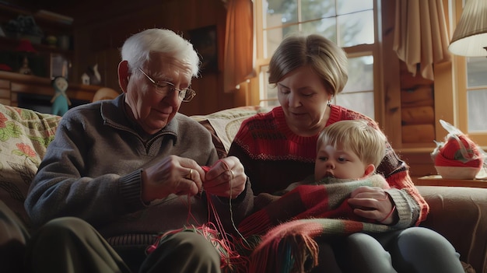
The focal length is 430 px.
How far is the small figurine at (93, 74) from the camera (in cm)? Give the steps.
Edges: (93, 64), (98, 84)
Real size ≈ 23.3 cm
Size in the image = √((98 − 93)² + (84 − 64)²) = 21 px
Depth = focal length × real size / size in the image = 430 × 23.3 / 21 = 477.1 cm
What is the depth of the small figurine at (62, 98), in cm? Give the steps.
Edges: (59, 76), (61, 116)
Real size ≈ 36.6 cm
Size in the image = √((61 − 59)² + (116 − 76)²) = 40 px
Depth = focal length × real size / size in the image = 430 × 36.6 / 40 = 393.4 cm
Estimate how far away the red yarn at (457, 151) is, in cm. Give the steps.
Edges: (432, 154), (483, 157)
Real size ≈ 24.6 cm
Size in the image = √((483 − 432)² + (157 − 154)²) = 51 px
Depth = focal length × real size / size in the image = 430 × 24.6 / 51 = 207.4 cm
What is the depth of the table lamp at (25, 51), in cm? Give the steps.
Edges: (27, 39), (23, 74)
Real size ≈ 37.1 cm
Size in the image = √((27 − 23)² + (74 − 39)²) = 35 px
Depth = focal length × real size / size in the image = 430 × 37.1 / 35 = 455.8 cm
